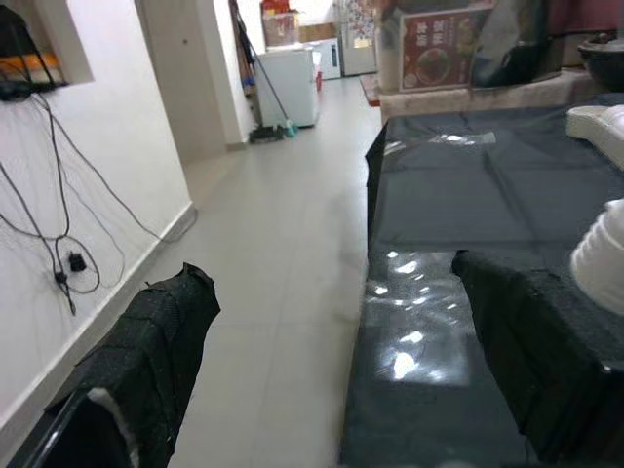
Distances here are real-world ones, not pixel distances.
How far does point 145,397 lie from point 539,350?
0.230 ft

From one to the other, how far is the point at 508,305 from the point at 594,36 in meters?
1.269

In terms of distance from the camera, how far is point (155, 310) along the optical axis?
77 mm

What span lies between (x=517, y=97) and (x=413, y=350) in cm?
104.3

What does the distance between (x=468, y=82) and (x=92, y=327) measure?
1.481 metres

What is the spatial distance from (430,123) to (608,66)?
42.2 centimetres

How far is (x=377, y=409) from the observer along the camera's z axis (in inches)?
8.79

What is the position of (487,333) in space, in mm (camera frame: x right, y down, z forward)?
(39, 23, 90)

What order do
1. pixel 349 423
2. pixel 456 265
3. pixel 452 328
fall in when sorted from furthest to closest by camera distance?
pixel 452 328 > pixel 349 423 > pixel 456 265

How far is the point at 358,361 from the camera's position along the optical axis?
10.15 inches

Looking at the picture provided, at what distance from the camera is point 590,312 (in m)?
0.068

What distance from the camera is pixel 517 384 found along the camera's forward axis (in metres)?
0.078

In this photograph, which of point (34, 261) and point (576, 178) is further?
point (34, 261)

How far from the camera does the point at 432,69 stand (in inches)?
43.06

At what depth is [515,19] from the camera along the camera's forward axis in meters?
1.015

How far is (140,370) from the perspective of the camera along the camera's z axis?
6.5 cm

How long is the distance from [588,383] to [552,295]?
0.055ft

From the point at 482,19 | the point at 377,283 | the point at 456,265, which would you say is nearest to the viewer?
the point at 456,265

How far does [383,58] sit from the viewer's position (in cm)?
112.0

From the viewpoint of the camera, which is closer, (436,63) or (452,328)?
(452,328)

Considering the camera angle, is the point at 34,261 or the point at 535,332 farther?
the point at 34,261

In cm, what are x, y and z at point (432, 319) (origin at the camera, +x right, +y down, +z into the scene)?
(8.4, 6.1, 28.5)

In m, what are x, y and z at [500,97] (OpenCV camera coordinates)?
(0.504, -0.380, 1.071)
